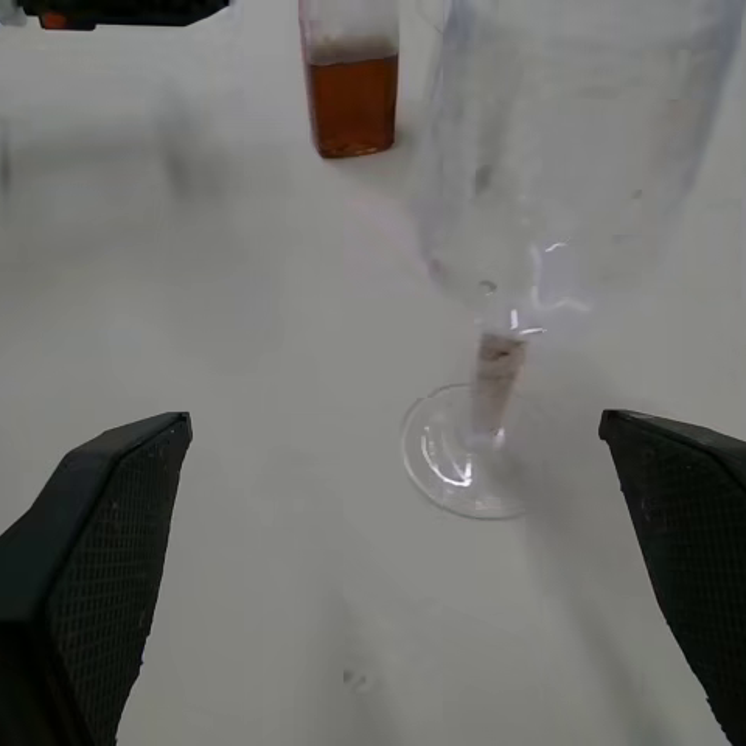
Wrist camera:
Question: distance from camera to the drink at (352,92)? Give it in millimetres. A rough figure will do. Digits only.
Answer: 363

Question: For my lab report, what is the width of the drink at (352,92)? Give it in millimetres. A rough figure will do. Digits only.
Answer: 52

